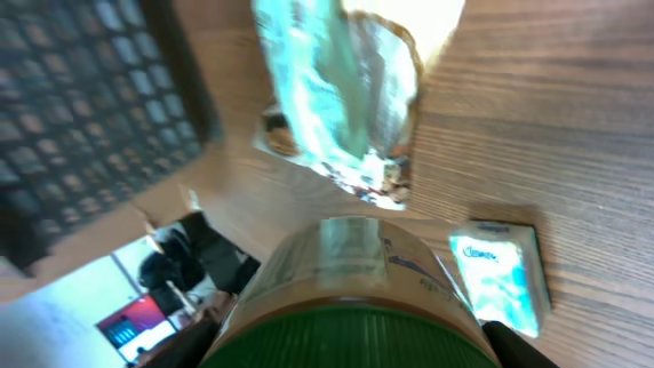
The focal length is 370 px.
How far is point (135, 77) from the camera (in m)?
0.429
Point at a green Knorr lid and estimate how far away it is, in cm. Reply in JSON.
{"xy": [334, 358], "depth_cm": 5.8}
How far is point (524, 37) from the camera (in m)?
0.185
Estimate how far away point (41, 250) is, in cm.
40.4
